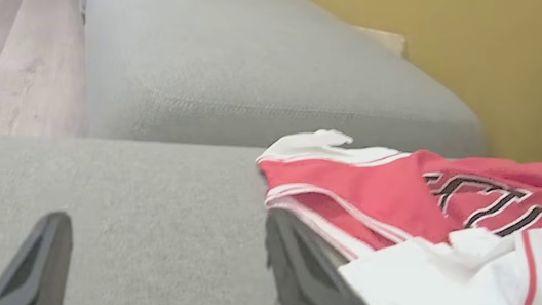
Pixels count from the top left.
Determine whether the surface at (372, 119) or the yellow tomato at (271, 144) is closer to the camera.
I don't see the yellow tomato anywhere in the frame.
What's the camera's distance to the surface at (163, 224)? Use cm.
30.7 centimeters
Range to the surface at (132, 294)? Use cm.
24.7 centimeters
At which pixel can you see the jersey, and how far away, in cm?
(534, 241), 33.0 centimeters
